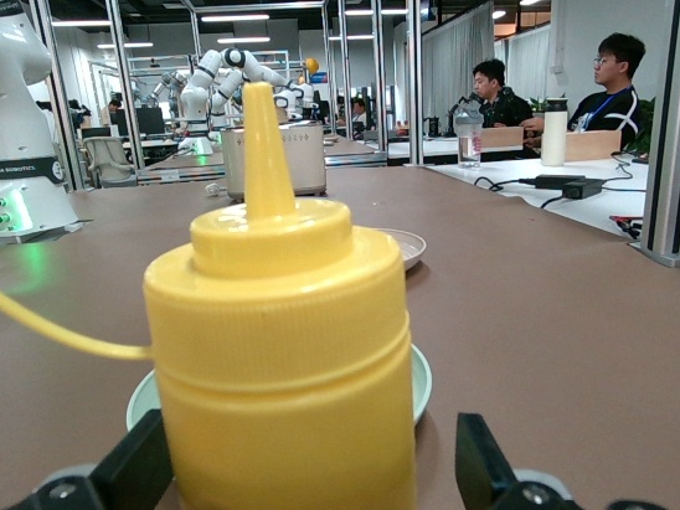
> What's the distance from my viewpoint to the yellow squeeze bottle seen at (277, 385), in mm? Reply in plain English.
In this image, the depth of the yellow squeeze bottle seen at (277, 385) is roughly 92 mm.
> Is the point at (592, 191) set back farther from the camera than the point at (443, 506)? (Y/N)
Y
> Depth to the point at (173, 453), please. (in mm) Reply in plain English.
The point at (173, 453) is at a depth of 111 mm.
